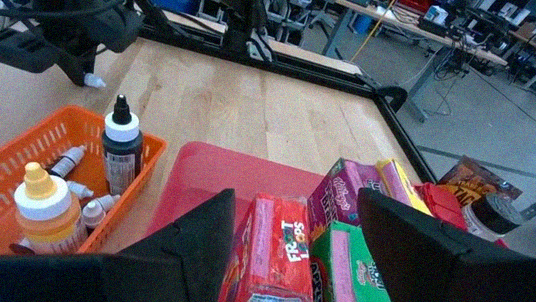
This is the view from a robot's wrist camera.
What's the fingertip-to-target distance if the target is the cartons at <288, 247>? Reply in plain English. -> It's 78 millimetres.
